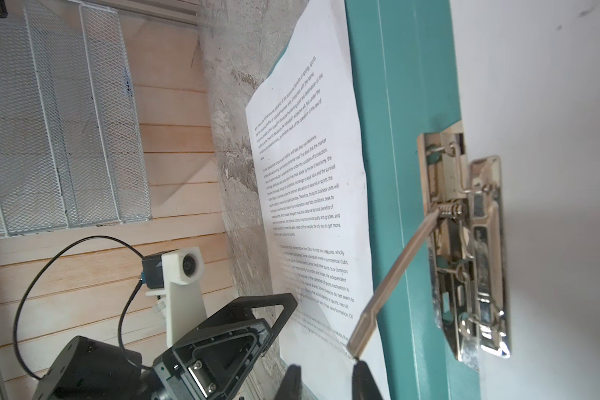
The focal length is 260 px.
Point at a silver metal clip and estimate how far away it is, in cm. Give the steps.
Location: (461, 187)
Opposite edges: (456, 123), (478, 347)
Size in the image = sqrt((478 - 456)^2 + (347 - 123)^2) = 225 px
Actual size ≈ 8.6 cm
Distance = focal length * actual size / size in the image = 260 * 8.6 / 225 = 9.9 cm
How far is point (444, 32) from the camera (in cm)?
10.2
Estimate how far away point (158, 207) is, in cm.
58.7
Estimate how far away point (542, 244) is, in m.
0.08
